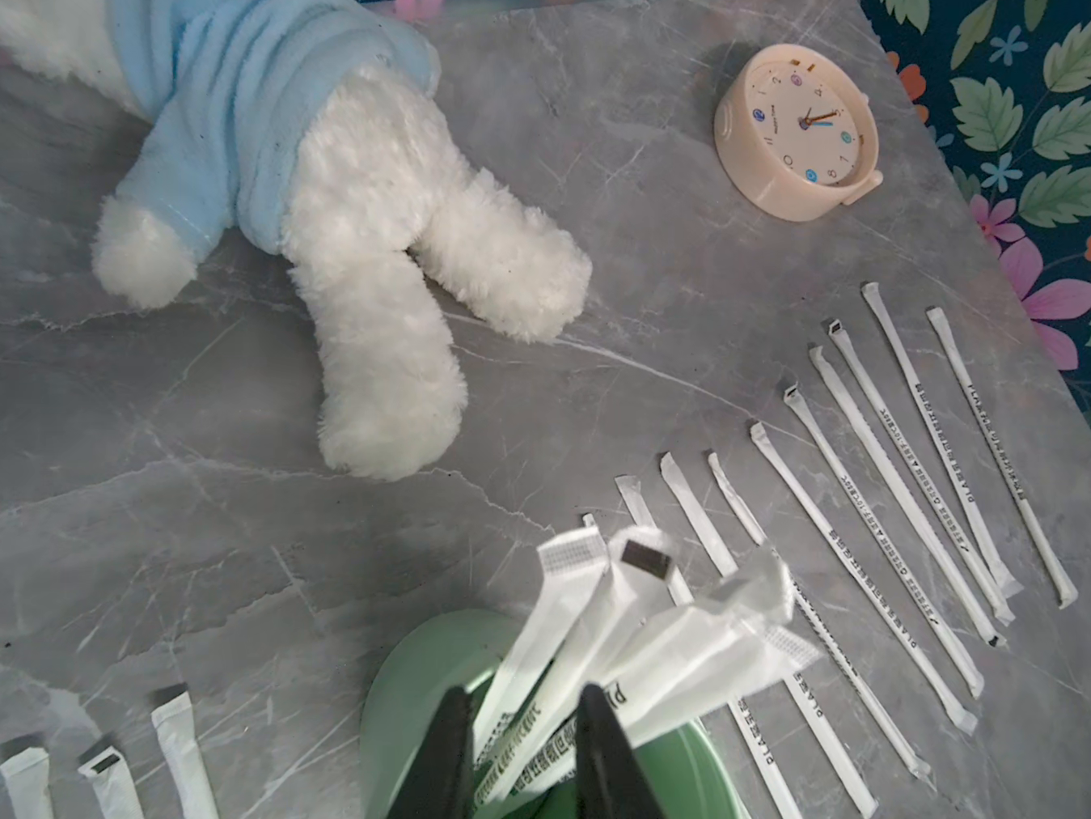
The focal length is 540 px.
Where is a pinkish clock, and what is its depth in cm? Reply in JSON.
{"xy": [794, 133], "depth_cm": 41.7}
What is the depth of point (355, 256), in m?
0.246
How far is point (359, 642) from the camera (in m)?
0.273
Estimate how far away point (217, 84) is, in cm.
22.4
